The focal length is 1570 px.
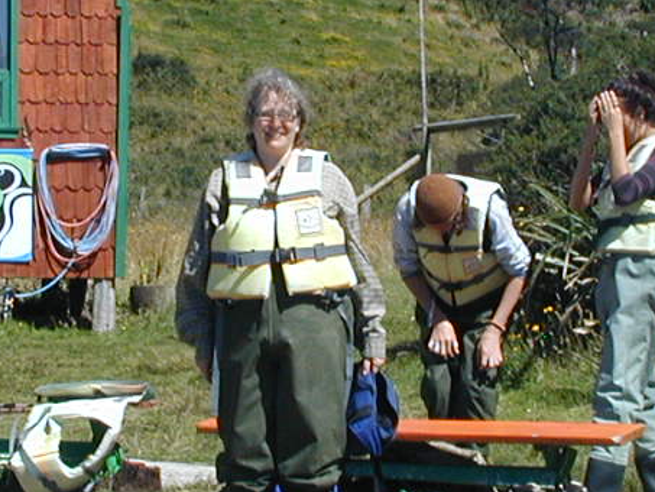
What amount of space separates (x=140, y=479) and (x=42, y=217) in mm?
7039

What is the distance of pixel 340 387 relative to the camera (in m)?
5.41

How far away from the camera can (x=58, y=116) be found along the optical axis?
552 inches

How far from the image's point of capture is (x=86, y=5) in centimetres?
1411

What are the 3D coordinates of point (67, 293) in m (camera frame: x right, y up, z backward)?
(-2.49, -0.45, -14.97)

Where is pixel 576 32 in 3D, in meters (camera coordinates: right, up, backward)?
(7.54, 6.46, -47.63)

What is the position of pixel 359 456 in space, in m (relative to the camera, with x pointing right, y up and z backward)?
(0.13, -0.85, -6.35)

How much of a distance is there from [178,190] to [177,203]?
11.9 feet

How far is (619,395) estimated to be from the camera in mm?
6344

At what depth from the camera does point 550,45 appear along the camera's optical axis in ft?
158

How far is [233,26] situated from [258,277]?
51884 millimetres

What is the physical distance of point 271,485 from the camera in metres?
5.45

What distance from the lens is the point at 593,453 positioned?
651 cm

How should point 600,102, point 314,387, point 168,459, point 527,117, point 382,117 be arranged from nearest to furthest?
point 314,387, point 600,102, point 168,459, point 527,117, point 382,117

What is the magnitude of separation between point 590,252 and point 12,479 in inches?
189

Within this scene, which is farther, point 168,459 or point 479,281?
point 168,459

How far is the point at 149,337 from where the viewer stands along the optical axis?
14.0 m

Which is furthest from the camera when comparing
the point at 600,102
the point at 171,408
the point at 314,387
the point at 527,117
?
the point at 527,117

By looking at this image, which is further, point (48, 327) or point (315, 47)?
point (315, 47)

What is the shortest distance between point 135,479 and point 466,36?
54986 millimetres

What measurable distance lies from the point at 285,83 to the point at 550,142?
22.4 feet

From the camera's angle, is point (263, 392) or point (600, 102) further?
point (600, 102)

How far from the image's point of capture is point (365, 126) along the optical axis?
157ft
